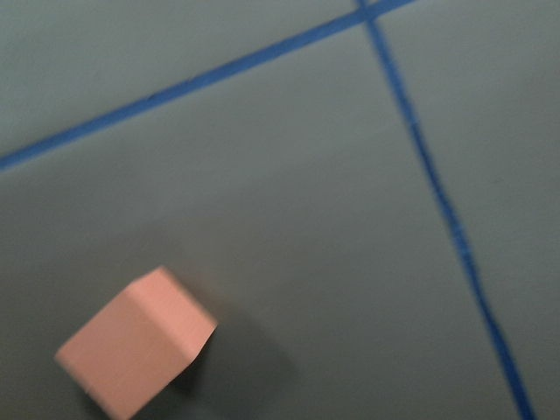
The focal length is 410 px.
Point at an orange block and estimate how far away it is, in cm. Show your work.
Pixel: (152, 330)
Edge pixels: (105, 307), (171, 379)
Size in the image = √((171 − 105)² + (379 − 307)²) = 98 px
Physical size ≈ 5.8 cm
Depth = focal length × physical size ÷ size in the image = 410 × 5.8 ÷ 98 = 24.3 cm
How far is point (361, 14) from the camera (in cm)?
28.6
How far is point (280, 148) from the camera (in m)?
0.29
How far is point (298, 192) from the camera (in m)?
0.29
